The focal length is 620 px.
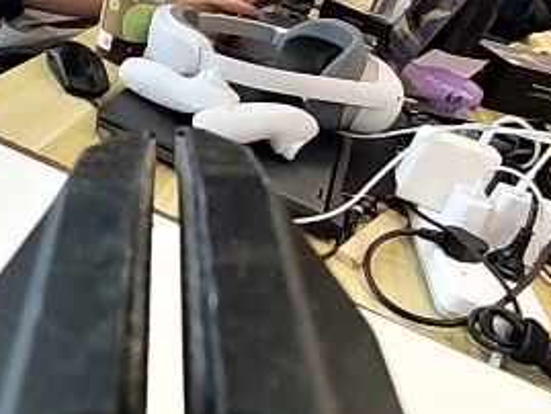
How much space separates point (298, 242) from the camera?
0.073 metres

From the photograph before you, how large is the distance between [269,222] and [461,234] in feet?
1.911

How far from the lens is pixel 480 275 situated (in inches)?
23.71

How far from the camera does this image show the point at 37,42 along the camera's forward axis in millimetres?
931

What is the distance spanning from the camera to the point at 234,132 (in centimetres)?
61.0

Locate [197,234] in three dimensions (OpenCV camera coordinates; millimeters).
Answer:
(-9, 3, 71)

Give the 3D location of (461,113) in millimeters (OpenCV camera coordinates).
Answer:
(298, -156, 1066)

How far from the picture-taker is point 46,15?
0.917 metres

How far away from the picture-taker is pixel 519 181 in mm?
636

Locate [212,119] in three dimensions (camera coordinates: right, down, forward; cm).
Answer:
(-6.2, -8.6, 60.4)

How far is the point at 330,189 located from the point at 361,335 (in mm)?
573

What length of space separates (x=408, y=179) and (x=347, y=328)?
611 millimetres

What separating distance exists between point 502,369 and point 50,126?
449mm

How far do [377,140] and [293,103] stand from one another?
128 mm

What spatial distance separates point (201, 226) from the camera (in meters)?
0.071

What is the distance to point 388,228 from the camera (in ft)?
2.165

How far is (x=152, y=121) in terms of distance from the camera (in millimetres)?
617
